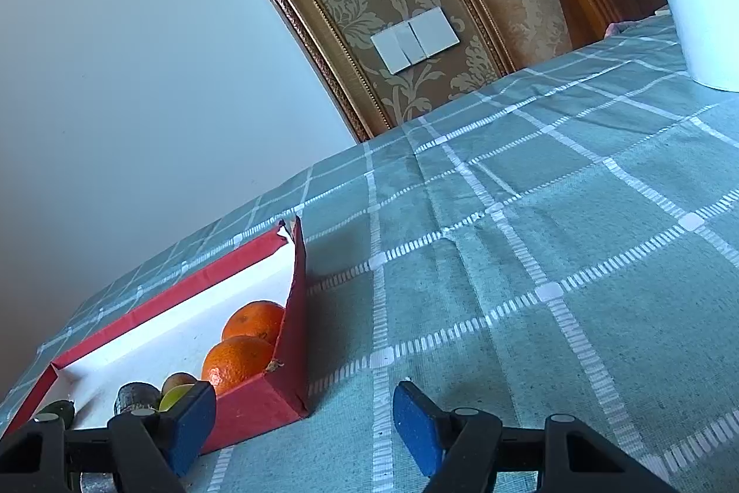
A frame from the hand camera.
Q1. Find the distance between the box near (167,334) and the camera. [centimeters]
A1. approximately 38.9 centimeters

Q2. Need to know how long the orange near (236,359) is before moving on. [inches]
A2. approximately 1.5 inches

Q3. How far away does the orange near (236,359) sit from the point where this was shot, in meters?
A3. approximately 0.213 meters

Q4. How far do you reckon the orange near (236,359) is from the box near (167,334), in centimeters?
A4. approximately 19.8 centimeters

